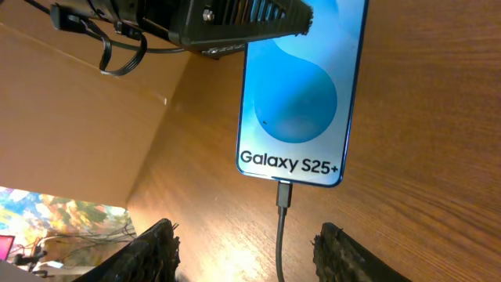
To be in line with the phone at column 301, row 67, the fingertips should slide 35 mm right.
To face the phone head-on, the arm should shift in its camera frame up.
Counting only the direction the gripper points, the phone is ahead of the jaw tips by 100 mm.
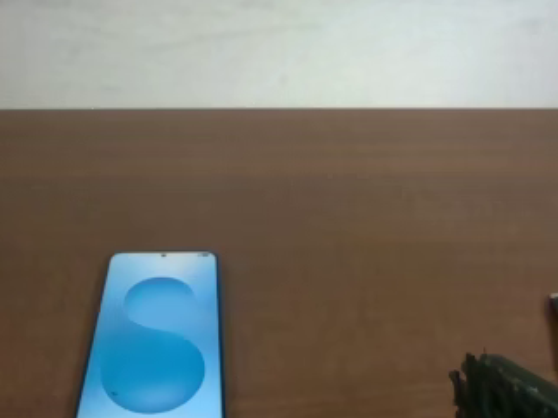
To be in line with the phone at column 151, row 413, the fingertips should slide 30 mm left.
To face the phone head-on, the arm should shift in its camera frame down.
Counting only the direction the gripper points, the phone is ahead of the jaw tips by 128 mm.
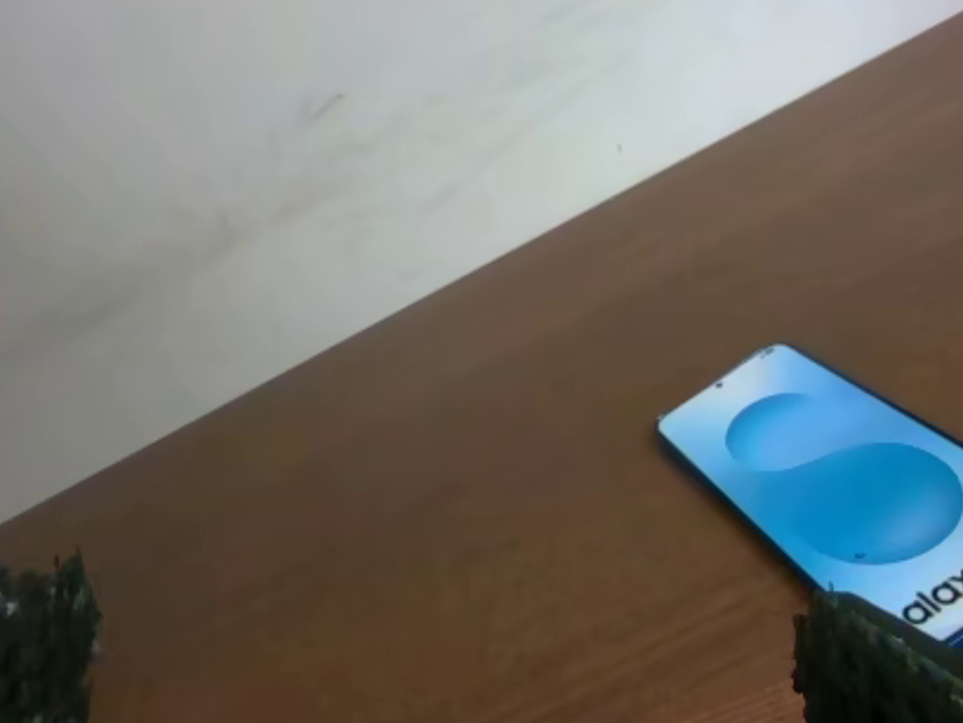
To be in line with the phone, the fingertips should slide 151 mm right.
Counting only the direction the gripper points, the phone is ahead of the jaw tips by 135 mm.
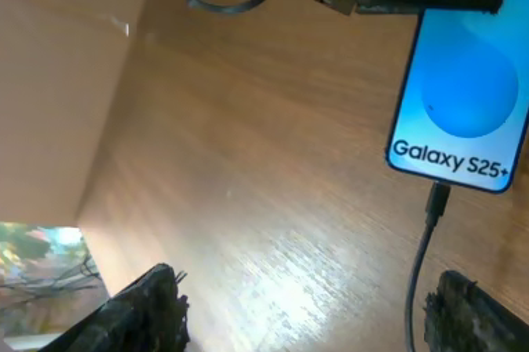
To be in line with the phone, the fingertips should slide 93 mm right.
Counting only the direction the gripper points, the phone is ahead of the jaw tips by 174 mm.
